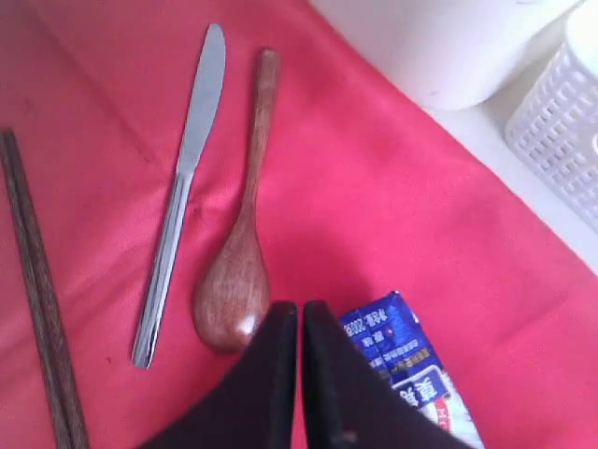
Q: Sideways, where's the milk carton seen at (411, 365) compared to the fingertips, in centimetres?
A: Should be 4.8 cm right.
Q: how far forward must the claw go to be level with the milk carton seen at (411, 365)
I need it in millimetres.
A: 52 mm ahead.
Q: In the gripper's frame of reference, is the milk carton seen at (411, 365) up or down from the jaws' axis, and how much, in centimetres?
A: Go 5.4 cm down.
